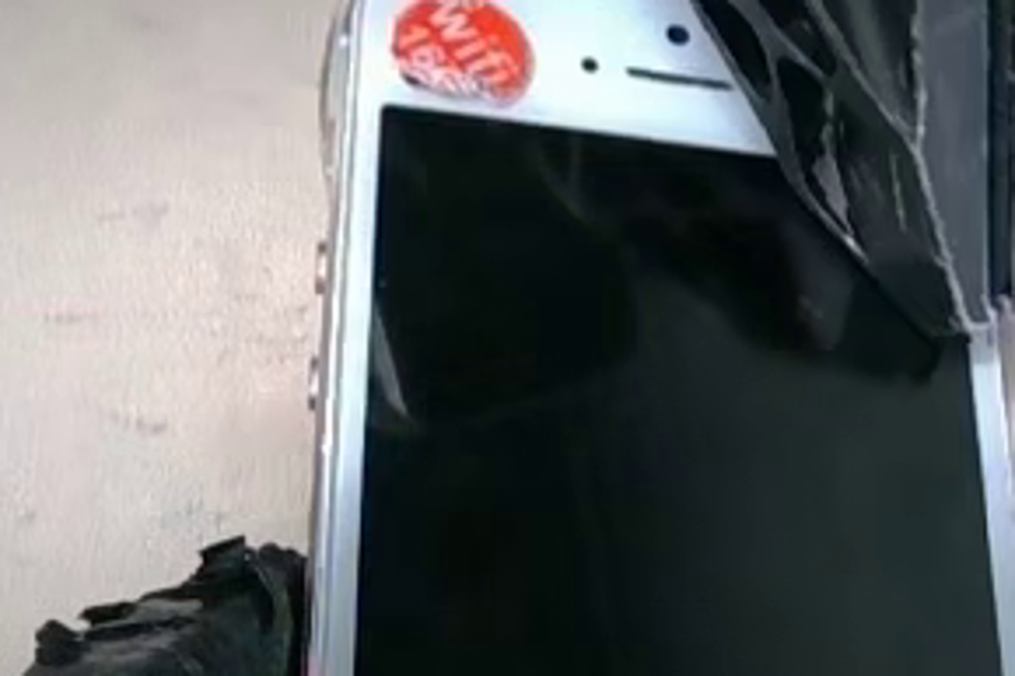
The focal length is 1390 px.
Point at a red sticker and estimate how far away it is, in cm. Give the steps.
Position in the image: (460, 40)
Endpoints: (395, 31), (532, 56)
Span in the image = sqrt((532 - 395)^2 + (56 - 31)^2) = 139 px
Real span ≈ 1.2 cm
Depth = focal length * real span / span in the image = 1390 * 1.2 / 139 = 12.0 cm
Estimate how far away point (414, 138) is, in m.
0.116
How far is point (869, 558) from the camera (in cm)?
10.8
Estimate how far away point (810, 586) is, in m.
0.105
